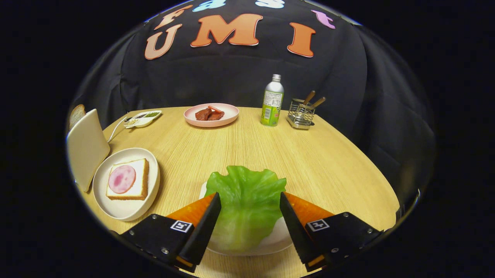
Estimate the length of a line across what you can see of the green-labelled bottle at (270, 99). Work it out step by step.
Actual size ≈ 5.9 cm
Edge pixels: (263, 98), (282, 101)
Size in pixels = √((282 - 263)² + (101 - 98)²) = 19 px
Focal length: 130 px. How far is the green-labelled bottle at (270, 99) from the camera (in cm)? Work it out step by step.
Distance from the camera = focal length × actual size / size in pixels = 130 × 5.9 / 19 = 40.4 cm
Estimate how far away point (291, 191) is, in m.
0.20
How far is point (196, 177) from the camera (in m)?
0.21
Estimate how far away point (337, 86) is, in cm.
57.1
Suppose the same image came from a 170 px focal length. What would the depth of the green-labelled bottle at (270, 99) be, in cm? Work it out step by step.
Distance from the camera = focal length × actual size / size in pixels = 170 × 5.9 / 19 = 52.8 cm
